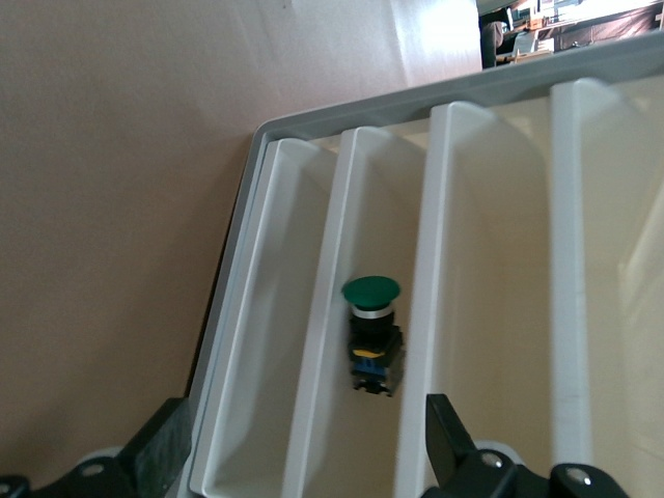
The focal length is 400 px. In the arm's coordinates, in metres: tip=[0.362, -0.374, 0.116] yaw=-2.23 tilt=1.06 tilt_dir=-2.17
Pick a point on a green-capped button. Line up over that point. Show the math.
Green-capped button: at (371, 333)
Where the gripper would land: (127, 363)
Gap right in the picture ≈ 0.102 m
Gap up in the picture ≈ 0.006 m
Picture right, in the arm's axes = (cos(yaw), sin(yaw)) = (cos(-2.23), sin(-2.23)) = (-0.612, -0.790)
Picture up, in the arm's axes = (-sin(yaw), cos(yaw)) = (0.790, -0.612)
Move = gap right × picture right + gap up × picture up = 0.102 × (-0.612, -0.790) + 0.006 × (0.790, -0.612) = (-0.058, -0.084) m
Goal = tip + move = (0.362, -0.374) + (-0.058, -0.084) = (0.304, -0.458) m
Length of the move = √((-0.058)² + (-0.084)²) = 0.102 m
Lined up to begin with (within 0.02 m)? 0.102 ≥ 0.02, so no
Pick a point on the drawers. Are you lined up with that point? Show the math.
Drawers: at (300, 310)
Where the gripper would land: (127, 363)
Gap right in the picture ≈ 0.130 m
Gap up in the picture ≈ 0.011 m
Picture right, in the arm's axes = (cos(yaw), sin(yaw)) = (cos(-2.23), sin(-2.23)) = (-0.612, -0.790)
Picture up, in the arm's axes = (-sin(yaw), cos(yaw)) = (0.790, -0.612)
Move = gap right × picture right + gap up × picture up = 0.130 × (-0.612, -0.790) + 0.011 × (0.790, -0.612) = (-0.071, -0.109) m
Goal = tip + move = (0.362, -0.374) + (-0.071, -0.109) = (0.291, -0.483) m
Length of the move = √((-0.071)² + (-0.109)²) = 0.130 m
Lined up (within 0.02 m)? 0.130 ≥ 0.02, so no
